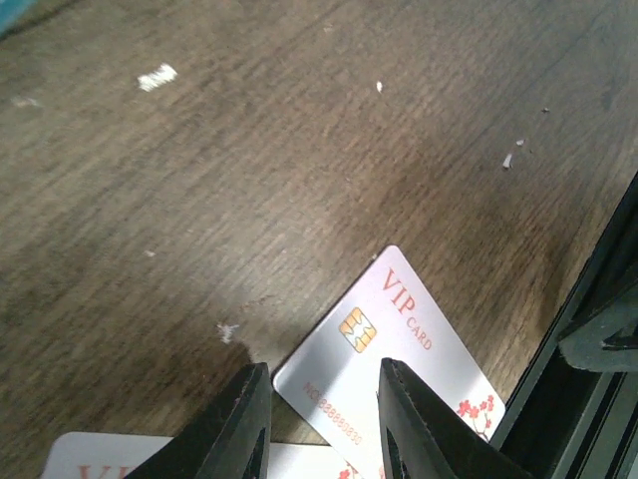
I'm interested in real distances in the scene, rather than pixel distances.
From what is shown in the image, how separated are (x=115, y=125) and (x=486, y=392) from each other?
0.474 feet

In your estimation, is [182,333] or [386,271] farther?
[386,271]

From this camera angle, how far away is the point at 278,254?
0.10m

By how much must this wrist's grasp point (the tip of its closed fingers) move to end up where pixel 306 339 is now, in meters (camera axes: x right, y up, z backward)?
(-0.005, 0.009, -0.010)

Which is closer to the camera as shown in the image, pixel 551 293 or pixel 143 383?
pixel 143 383

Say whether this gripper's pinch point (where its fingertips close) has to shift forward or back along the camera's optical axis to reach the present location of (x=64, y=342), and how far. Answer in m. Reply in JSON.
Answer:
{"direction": "back", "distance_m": 0.017}

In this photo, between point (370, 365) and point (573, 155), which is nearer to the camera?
point (370, 365)

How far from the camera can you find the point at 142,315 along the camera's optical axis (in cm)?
8.5

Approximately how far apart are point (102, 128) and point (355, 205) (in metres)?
0.07

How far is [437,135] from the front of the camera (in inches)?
5.01

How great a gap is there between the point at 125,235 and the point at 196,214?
1.6 cm

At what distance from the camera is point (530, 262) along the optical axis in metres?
0.15

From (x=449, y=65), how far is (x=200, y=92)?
0.08 metres

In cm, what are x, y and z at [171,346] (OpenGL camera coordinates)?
(-3.4, -2.3, -8.8)

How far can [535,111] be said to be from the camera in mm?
154

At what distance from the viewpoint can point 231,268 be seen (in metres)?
0.10

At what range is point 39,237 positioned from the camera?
75 mm

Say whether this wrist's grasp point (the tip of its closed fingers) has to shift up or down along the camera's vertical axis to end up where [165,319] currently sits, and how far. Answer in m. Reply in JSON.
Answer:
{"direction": "up", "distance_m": 0.017}

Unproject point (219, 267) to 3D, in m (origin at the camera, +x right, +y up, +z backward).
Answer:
(-0.025, -0.006, -0.093)

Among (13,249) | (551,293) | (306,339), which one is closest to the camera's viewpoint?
(13,249)

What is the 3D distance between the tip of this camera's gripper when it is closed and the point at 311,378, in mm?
12

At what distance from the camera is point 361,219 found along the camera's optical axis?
0.11 metres

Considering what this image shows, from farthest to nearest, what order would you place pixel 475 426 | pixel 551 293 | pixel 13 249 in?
pixel 551 293 → pixel 475 426 → pixel 13 249

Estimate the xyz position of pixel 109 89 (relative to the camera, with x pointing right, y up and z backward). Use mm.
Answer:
(-45, 32, -81)

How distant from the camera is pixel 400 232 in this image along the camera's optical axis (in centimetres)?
12.0

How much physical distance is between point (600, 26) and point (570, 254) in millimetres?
106
